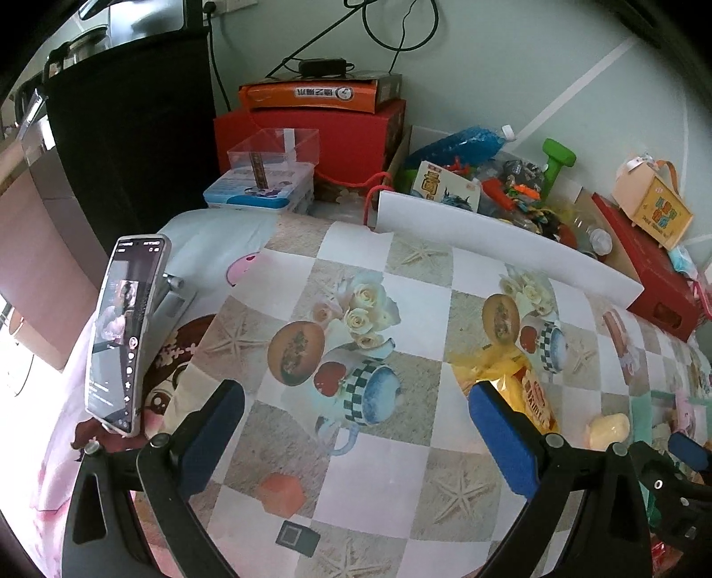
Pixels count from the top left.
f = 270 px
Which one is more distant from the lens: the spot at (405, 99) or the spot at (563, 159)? The spot at (405, 99).
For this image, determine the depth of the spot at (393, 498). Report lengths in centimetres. ~14.0 centimeters.
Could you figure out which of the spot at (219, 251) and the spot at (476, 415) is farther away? The spot at (219, 251).
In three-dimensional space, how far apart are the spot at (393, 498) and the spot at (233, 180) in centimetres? ~41.8 centimeters.
